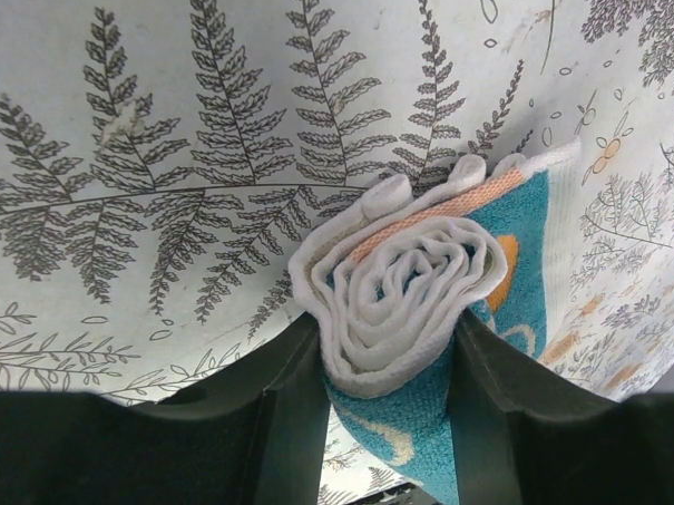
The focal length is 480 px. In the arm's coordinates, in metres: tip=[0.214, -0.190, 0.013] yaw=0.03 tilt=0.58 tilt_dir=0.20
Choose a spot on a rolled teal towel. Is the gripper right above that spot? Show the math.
Rolled teal towel: at (402, 281)
Going straight down, the gripper lands at: (368, 279)
Error right in the image ≈ -0.002 m
Error up in the image ≈ 0.023 m
Image right, in the arm's axes = (cos(yaw), sin(yaw)) = (cos(0.03), sin(0.03)) = (1.000, 0.030)
Image up, in the arm's axes = (-sin(yaw), cos(yaw)) = (-0.030, 1.000)
Move = error right · image right + error up · image up = -0.002 · (1.000, 0.030) + 0.023 · (-0.030, 1.000) = (-0.003, 0.023) m
New position = tip + move = (0.214, -0.190) + (-0.003, 0.023) = (0.211, -0.167) m
Distance to move = √((-0.003)² + 0.023²) = 0.023 m
Lined up (within 0.02 m)? 0.023 ≥ 0.02, so no
